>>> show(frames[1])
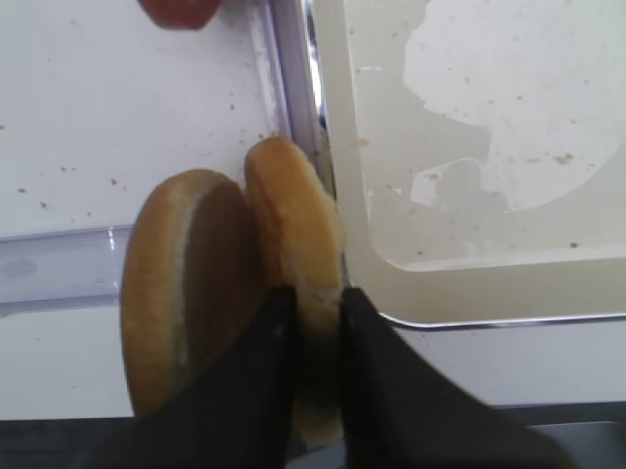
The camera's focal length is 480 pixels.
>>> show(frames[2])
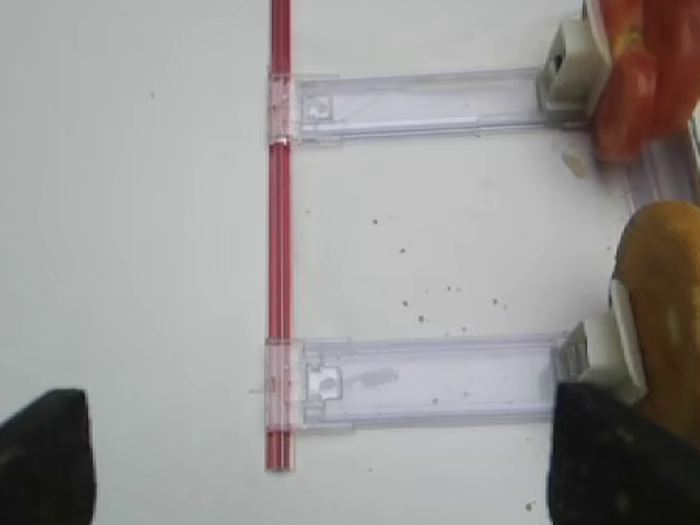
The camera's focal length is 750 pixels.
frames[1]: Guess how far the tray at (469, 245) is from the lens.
183 mm
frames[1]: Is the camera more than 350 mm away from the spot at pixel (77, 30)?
no
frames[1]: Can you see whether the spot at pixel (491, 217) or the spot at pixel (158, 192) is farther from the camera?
the spot at pixel (491, 217)
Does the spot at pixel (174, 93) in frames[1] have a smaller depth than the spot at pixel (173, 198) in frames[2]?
yes
